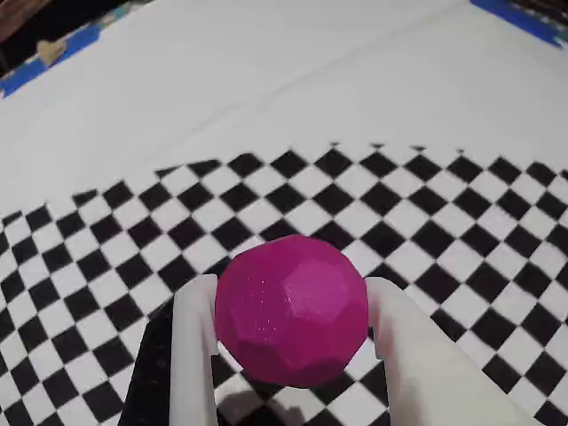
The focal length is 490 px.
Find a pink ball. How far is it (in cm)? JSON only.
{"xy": [293, 305], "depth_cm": 9.8}
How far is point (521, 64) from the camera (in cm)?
38.2
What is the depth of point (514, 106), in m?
0.344
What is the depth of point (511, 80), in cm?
36.5
